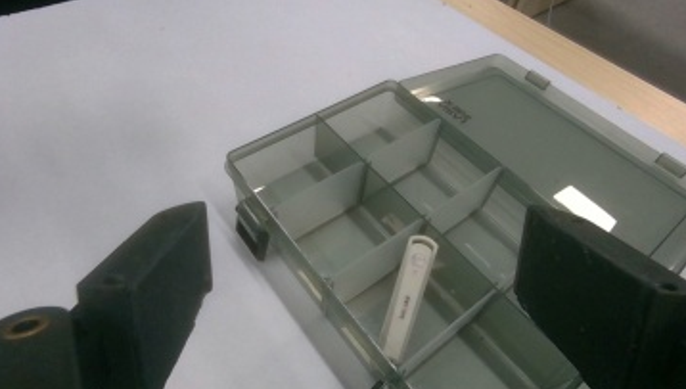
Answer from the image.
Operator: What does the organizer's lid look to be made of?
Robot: It looks like translucent grey plastic.
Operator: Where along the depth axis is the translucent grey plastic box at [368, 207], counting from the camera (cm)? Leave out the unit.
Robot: 26.0
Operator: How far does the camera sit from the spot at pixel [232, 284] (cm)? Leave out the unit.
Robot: 22.8
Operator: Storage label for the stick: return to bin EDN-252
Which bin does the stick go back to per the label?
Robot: EDN-252
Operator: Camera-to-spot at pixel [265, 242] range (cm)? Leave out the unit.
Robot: 22.3
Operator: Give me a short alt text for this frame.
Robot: Open divided organizer between dark gripper jaws
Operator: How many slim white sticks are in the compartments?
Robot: Just one
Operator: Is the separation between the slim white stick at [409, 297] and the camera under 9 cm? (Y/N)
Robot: N
